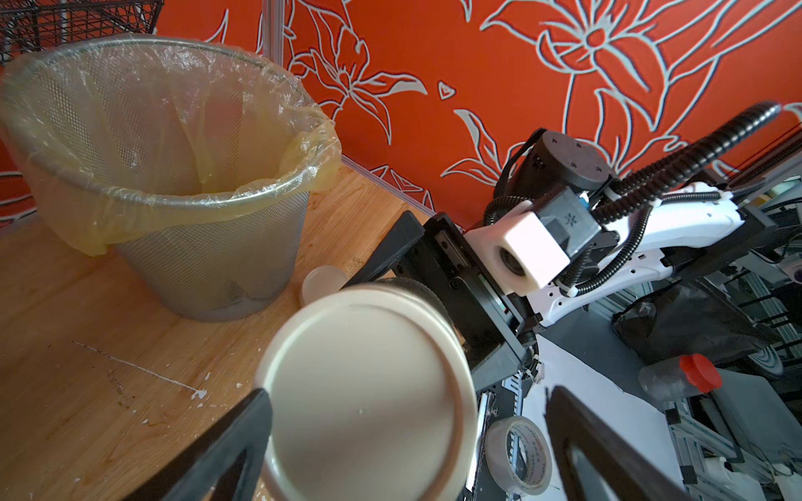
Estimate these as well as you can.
Prompt: lateral/vertical alignment correction for the lid at [363, 373]
I need it in millimetres.
Response: 14 mm to the left, 9 mm up

